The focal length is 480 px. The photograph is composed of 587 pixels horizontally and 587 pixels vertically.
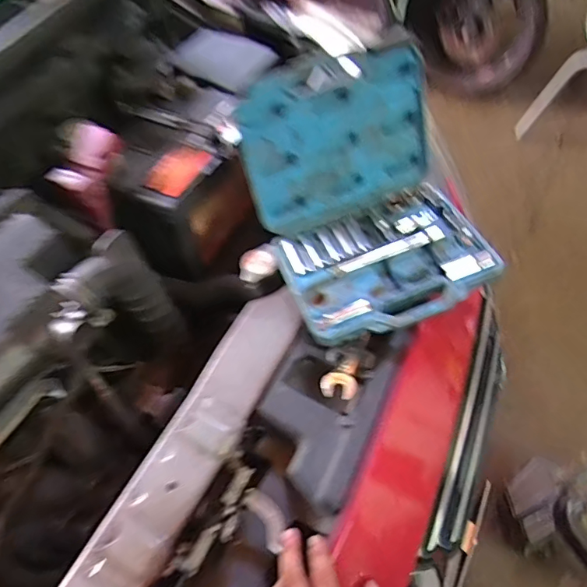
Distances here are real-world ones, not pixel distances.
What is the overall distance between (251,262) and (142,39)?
555mm

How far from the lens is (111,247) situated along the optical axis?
600mm

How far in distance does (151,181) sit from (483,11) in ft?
5.219

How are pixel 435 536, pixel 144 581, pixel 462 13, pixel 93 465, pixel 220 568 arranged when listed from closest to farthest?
1. pixel 144 581
2. pixel 220 568
3. pixel 435 536
4. pixel 93 465
5. pixel 462 13

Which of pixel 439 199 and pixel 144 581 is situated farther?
pixel 439 199

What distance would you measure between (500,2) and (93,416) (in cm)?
185.3

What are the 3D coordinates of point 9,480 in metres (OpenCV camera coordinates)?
(-0.309, 0.204, 0.522)

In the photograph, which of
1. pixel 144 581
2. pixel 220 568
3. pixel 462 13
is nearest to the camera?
pixel 144 581

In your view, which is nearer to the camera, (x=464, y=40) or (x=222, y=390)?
(x=222, y=390)

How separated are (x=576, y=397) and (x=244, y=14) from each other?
1258mm

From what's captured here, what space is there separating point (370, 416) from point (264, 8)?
0.749 m

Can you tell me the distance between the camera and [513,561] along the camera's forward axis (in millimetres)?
1083

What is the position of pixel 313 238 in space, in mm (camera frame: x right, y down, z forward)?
(26, -72, 627)

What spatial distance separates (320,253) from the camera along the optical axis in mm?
617

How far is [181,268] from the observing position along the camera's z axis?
2.465 ft

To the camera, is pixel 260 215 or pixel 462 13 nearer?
pixel 260 215

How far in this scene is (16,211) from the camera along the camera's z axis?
0.593 m

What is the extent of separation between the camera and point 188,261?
73.8 cm

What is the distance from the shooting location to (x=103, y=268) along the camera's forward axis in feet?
1.915

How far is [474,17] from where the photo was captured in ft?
5.653

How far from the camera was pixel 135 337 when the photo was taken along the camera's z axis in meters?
0.735

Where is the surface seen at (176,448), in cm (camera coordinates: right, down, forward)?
(-12.3, 16.4, 50.5)

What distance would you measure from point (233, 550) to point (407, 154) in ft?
1.716
